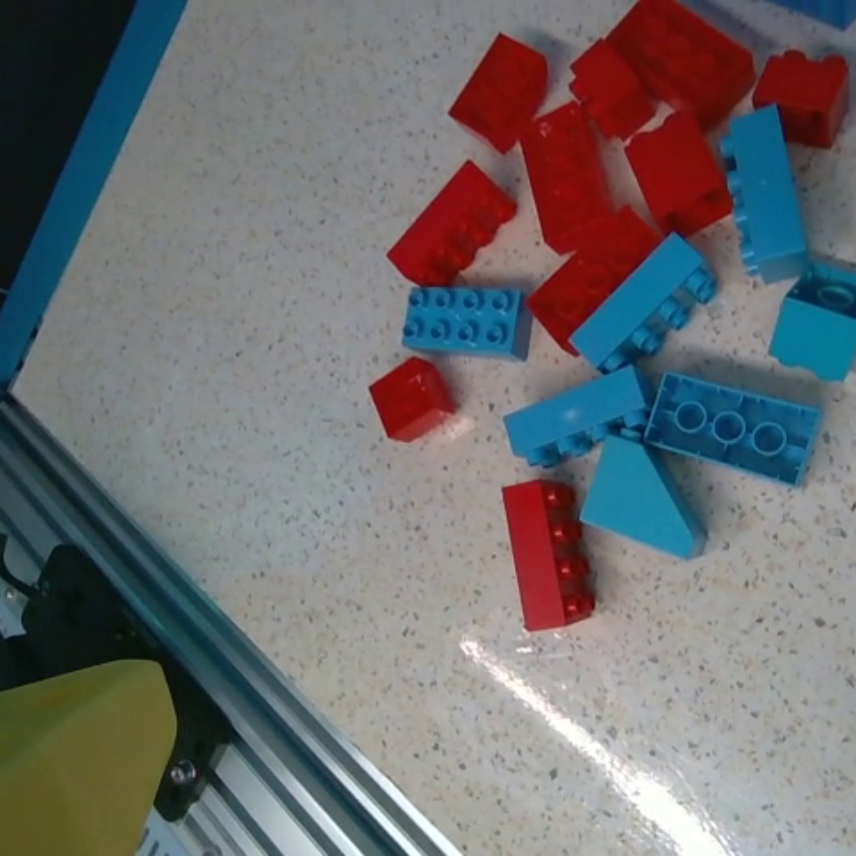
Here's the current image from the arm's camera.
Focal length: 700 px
1. Does nudging the blue brick located at [760, 436] toward the right edge of the picture mean closing in on the red lego located at [550, 566] sideways?
No.
2. Viewed in portrait after an anticlockwise quarter-turn, does the blue brick located at [760, 436] lie toward the top or bottom?
Top.
3. Which has less clearance from the photo's bottom edge, the blue brick located at [760, 436] or the red lego located at [550, 566]?
The red lego.
